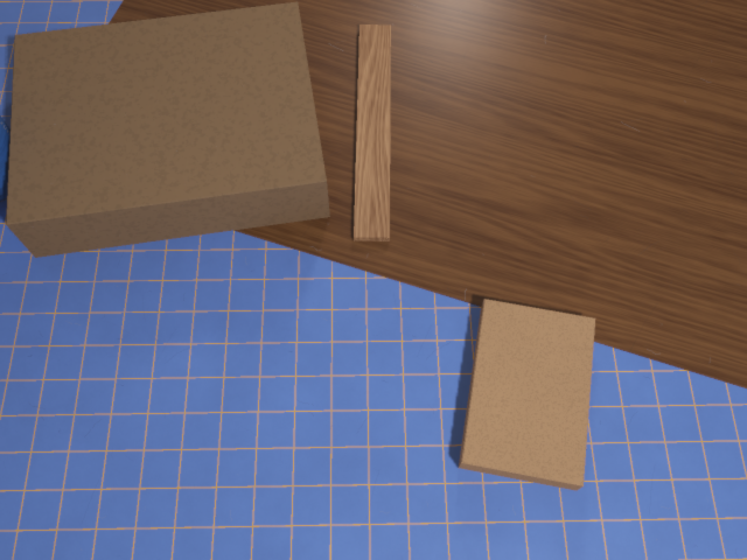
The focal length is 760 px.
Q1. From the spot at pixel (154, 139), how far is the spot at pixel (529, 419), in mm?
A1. 342 millimeters

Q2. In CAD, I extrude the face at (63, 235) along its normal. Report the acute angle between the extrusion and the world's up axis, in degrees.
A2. 90 deg

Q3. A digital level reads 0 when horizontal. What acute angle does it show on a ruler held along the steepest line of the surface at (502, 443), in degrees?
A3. 0 deg

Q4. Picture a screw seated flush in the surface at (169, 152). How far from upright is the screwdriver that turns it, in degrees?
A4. 0 deg

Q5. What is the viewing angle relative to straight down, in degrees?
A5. 25 deg

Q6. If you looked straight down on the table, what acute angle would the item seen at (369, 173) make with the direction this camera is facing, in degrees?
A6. 0 deg

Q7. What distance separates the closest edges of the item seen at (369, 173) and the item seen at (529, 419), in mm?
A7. 89 millimeters

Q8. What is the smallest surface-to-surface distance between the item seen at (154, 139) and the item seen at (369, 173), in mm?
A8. 19 millimeters

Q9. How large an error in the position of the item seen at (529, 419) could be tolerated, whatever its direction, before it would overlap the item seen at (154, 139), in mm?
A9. 140 millimeters

